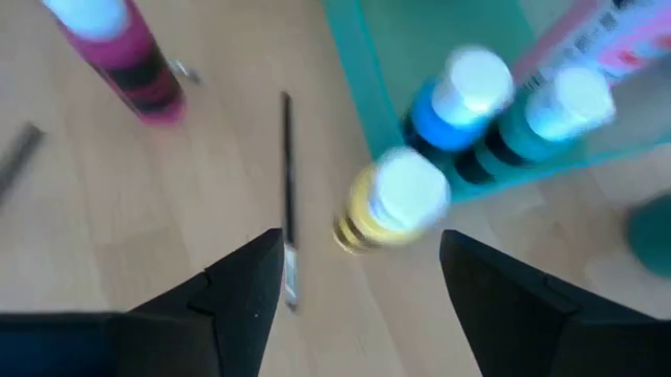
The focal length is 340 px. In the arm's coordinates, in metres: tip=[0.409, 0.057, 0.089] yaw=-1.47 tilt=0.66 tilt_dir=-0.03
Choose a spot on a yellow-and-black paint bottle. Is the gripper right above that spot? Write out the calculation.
Yellow-and-black paint bottle: at (395, 207)
Where the gripper would land: (333, 264)
Offset right in the picture ~ 0.011 m
Offset up in the picture ~ 0.013 m
Picture right, in the arm's axes = (cos(yaw), sin(yaw)) = (cos(-1.47), sin(-1.47)) = (0.101, -0.995)
Picture up, in the arm's axes = (-sin(yaw), cos(yaw)) = (0.995, 0.101)
Move = offset right * picture right + offset up * picture up = 0.011 * (0.101, -0.995) + 0.013 * (0.995, 0.101) = (0.014, -0.010) m
Target = tip + move = (0.409, 0.057) + (0.014, -0.010) = (0.423, 0.047) m
Distance to move = sqrt(0.014**2 + (-0.010)**2) = 0.017 m
Lined up (within 0.02 m)? 0.017 < 0.02, so yes
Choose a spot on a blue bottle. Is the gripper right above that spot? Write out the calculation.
Blue bottle: at (452, 100)
Where the gripper would land: (333, 264)
Offset right in the picture ~ 0.039 m
Offset up in the picture ~ 0.060 m
Picture right, in the arm's axes = (cos(yaw), sin(yaw)) = (cos(-1.47), sin(-1.47)) = (0.101, -0.995)
Picture up, in the arm's axes = (-sin(yaw), cos(yaw)) = (0.995, 0.101)
Move = offset right * picture right + offset up * picture up = 0.039 * (0.101, -0.995) + 0.060 * (0.995, 0.101) = (0.064, -0.033) m
Target = tip + move = (0.409, 0.057) + (0.064, -0.033) = (0.473, 0.024) m
Distance to move = sqrt(0.064**2 + (-0.033)**2) = 0.072 m
Lined up (within 0.02 m)? 0.072 >= 0.02, so no
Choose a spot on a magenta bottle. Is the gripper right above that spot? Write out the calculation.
Magenta bottle: at (125, 52)
Where the gripper would land: (333, 264)
Offset right in the picture ~ -0.104 m
Offset up in the picture ~ 0.089 m
Picture right, in the arm's axes = (cos(yaw), sin(yaw)) = (cos(-1.47), sin(-1.47)) = (0.101, -0.995)
Picture up, in the arm's axes = (-sin(yaw), cos(yaw)) = (0.995, 0.101)
Move = offset right * picture right + offset up * picture up = -0.104 * (0.101, -0.995) + 0.089 * (0.995, 0.101) = (0.078, 0.112) m
Target = tip + move = (0.409, 0.057) + (0.078, 0.112) = (0.487, 0.169) m
Distance to move = sqrt(0.078**2 + 0.112**2) = 0.136 m
Lined up (within 0.02 m)? 0.136 >= 0.02, so no
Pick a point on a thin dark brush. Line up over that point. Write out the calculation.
Thin dark brush: at (287, 183)
Where the gripper would land: (333, 264)
Offset right in the picture ~ -0.029 m
Offset up in the picture ~ 0.049 m
Picture right, in the arm's axes = (cos(yaw), sin(yaw)) = (cos(-1.47), sin(-1.47)) = (0.101, -0.995)
Picture up, in the arm's axes = (-sin(yaw), cos(yaw)) = (0.995, 0.101)
Move = offset right * picture right + offset up * picture up = -0.029 * (0.101, -0.995) + 0.049 * (0.995, 0.101) = (0.046, 0.034) m
Target = tip + move = (0.409, 0.057) + (0.046, 0.034) = (0.455, 0.091) m
Distance to move = sqrt(0.046**2 + 0.034**2) = 0.057 m
Lined up to begin with (within 0.02 m)? 0.057 >= 0.02, so no
